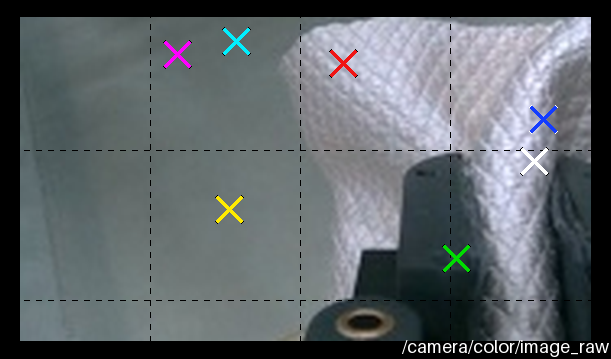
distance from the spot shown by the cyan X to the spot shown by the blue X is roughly 21.5 cm
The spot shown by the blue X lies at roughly 11.2 cm from the camera.
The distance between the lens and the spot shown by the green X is 7.6 cm.
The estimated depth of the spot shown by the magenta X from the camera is 31.3 cm.
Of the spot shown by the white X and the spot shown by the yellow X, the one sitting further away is the spot shown by the yellow X.
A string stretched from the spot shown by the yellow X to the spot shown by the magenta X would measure 9.3 cm.
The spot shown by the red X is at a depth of 15.6 cm.
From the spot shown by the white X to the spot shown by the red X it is 6.5 cm.
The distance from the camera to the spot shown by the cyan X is 31.1 cm.
